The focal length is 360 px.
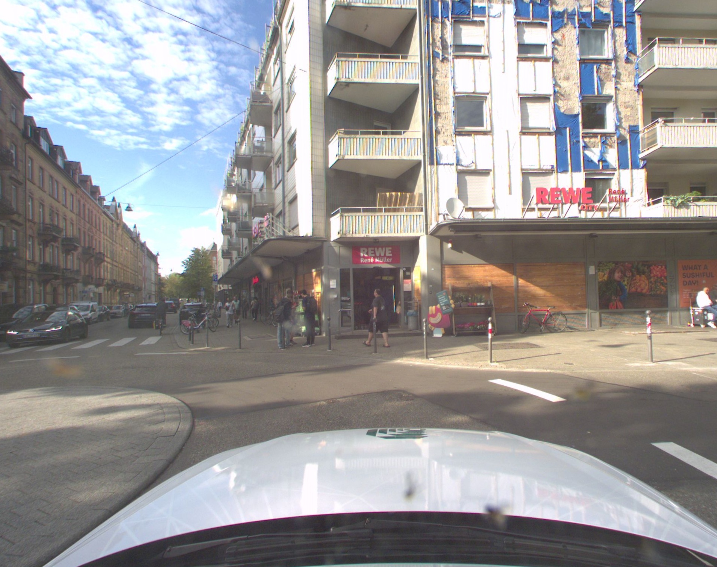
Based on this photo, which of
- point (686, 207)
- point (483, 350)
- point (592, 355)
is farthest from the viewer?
point (686, 207)

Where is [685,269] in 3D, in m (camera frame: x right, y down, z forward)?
(12.12, -0.51, 12.41)

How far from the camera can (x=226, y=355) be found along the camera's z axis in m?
10.4

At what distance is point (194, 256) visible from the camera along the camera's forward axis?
257 ft

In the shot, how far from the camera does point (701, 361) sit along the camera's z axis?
672 cm

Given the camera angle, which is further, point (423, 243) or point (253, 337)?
point (253, 337)

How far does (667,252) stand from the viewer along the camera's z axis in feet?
40.9

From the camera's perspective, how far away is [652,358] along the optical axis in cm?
712

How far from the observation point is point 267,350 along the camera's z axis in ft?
36.4

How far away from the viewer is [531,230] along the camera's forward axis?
1099cm

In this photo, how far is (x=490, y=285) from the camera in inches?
485

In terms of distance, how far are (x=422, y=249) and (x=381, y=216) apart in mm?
1873

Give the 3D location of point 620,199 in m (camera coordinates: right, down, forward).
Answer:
(8.33, -2.63, 10.86)

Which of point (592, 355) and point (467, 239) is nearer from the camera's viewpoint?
point (592, 355)

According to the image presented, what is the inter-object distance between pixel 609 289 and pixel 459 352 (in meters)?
7.68

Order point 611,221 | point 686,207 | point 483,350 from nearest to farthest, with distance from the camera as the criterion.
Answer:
point 483,350 < point 611,221 < point 686,207

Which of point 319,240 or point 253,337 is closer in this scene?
point 319,240

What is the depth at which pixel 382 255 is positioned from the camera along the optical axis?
1379cm

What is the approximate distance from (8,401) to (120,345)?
372 inches

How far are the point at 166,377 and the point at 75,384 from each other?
1514 mm

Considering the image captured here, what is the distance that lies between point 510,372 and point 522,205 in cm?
825

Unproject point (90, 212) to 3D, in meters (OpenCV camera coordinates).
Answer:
(-36.09, -9.52, 53.64)

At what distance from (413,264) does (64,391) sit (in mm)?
10253
